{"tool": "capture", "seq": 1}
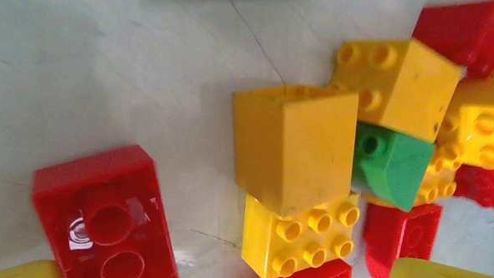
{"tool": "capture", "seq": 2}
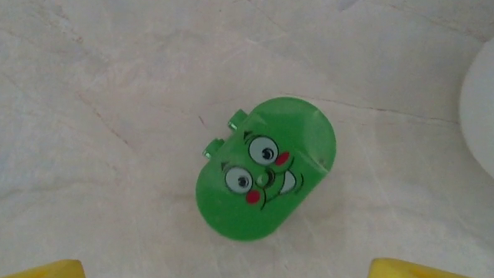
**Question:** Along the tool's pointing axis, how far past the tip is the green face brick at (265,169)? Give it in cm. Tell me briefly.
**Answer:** Approx. 4.4 centimeters.

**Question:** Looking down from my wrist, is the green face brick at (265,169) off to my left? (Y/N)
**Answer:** N

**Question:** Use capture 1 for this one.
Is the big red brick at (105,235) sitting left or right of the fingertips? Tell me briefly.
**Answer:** I'd say left.

